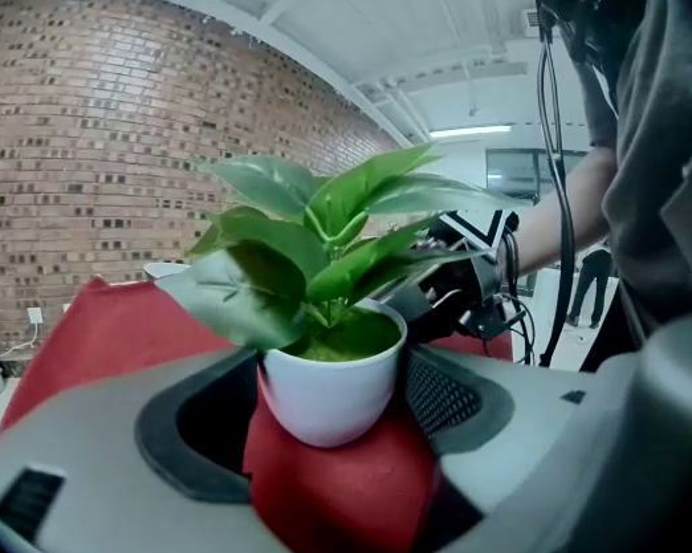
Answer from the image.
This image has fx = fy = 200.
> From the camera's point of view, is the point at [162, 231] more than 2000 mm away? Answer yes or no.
No
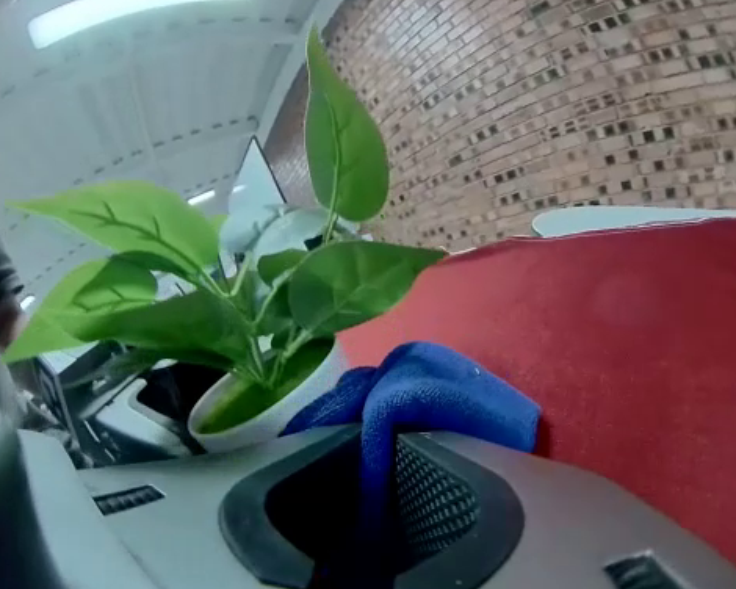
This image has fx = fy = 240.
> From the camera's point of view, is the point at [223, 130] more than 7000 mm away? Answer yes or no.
No
